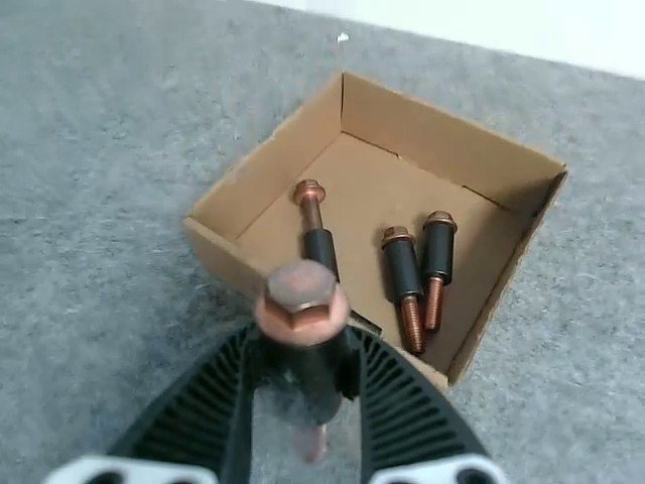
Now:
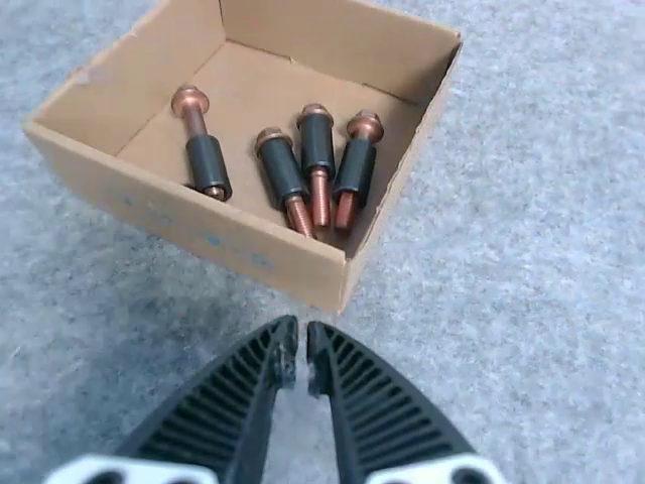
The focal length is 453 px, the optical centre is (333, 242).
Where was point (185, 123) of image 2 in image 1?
[303, 212]
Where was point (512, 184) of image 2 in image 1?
[602, 304]
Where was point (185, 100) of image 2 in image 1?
[307, 193]
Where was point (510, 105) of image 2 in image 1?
[605, 220]
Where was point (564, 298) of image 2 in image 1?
out of view
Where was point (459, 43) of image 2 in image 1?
[563, 172]
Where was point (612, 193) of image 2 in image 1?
out of view
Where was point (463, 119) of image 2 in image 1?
[556, 231]
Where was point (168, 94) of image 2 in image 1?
[289, 181]
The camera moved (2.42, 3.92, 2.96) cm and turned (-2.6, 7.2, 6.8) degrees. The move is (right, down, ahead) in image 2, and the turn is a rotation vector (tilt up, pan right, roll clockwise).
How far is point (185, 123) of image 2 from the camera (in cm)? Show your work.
In image 1: (303, 212)
Lens distortion: small
Without the rotation = (303, 212) rotated by (2.6, -7.2, -6.8) degrees = (240, 198)
Shift in y = 198 − 123 = 75 px
Pixels from centre = 198 − 242 = -44 px
Depth = (focal length × move down − pixels from centre × move ahead) ÷ shift = (453 × 3.92 − (-44) × 2.96) ÷ 75 = (1775.76 − (-130.24)) ÷ 75 = 1906 ÷ 75 = 25.4 cm
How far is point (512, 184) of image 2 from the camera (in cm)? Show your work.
In image 1: (602, 304)
Lens distortion: small
Without the rotation = (602, 304) rotated by (2.6, -7.2, -6.8) degrees = (533, 253)
Shift in y = 253 − 184 = 69 px
Pixels from centre = 253 − 242 = 11 px
Depth = (focal length × move down − pixels from centre × move ahead) ÷ shift = (453 × 3.92 − 11 × 2.96) ÷ 69 = (1775.76 − 32.56) ÷ 69 = 1743.2 ÷ 69 = 25.3 cm
